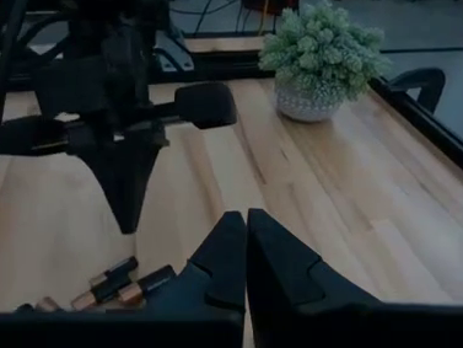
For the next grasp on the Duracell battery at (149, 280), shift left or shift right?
Left.

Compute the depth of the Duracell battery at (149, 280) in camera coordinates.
32 centimeters.

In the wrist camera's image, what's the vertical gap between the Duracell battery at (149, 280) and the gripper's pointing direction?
Down: 15 centimeters.

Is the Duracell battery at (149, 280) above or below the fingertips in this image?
Below.

